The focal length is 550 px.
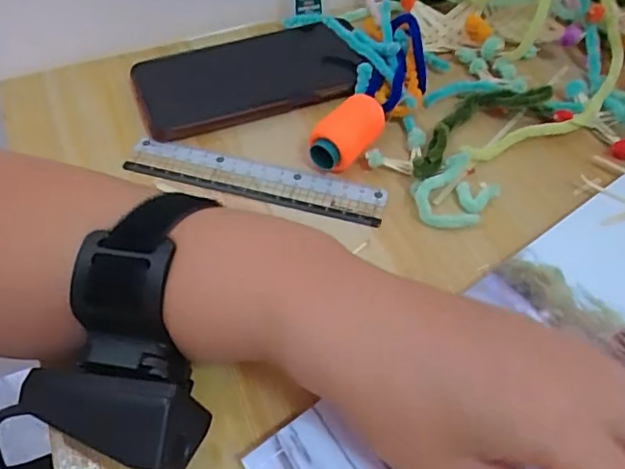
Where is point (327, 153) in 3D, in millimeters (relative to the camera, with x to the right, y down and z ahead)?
(9, -47, 314)

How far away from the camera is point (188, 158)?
1.119ft

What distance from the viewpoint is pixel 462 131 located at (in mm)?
359

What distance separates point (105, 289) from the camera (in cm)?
20.1

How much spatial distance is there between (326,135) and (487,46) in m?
0.155

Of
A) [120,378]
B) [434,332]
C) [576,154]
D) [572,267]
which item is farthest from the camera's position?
[576,154]

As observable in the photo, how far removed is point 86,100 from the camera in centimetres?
39.1

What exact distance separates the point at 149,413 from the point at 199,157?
0.606 ft

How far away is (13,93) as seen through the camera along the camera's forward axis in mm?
382

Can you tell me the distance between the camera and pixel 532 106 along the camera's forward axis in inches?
13.72

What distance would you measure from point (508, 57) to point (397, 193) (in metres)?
0.143

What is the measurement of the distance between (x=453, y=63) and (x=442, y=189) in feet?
0.422

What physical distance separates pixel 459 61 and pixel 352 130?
134 millimetres

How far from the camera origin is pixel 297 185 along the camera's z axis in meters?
0.327

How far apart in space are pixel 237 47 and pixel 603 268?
0.283m

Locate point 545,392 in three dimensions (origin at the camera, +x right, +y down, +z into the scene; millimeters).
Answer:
(73, 49, 170)

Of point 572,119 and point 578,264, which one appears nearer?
point 578,264

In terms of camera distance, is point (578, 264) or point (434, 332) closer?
point (434, 332)

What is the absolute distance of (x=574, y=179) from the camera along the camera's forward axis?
32.8cm

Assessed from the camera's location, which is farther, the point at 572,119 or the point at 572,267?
the point at 572,119

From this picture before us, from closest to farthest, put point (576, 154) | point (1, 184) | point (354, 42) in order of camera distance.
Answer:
point (1, 184) → point (576, 154) → point (354, 42)

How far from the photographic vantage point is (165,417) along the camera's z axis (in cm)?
19.4

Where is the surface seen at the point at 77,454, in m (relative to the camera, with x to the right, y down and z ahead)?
(-0.098, 0.091, 0.227)
